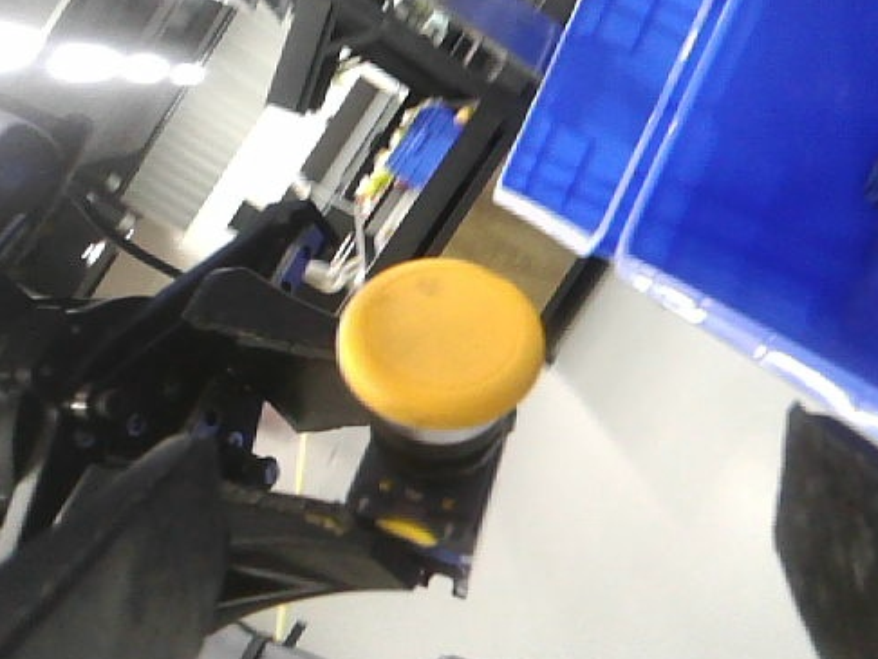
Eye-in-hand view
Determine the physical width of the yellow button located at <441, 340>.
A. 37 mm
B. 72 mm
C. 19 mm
A
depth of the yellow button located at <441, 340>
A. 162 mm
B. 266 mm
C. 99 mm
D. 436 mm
A
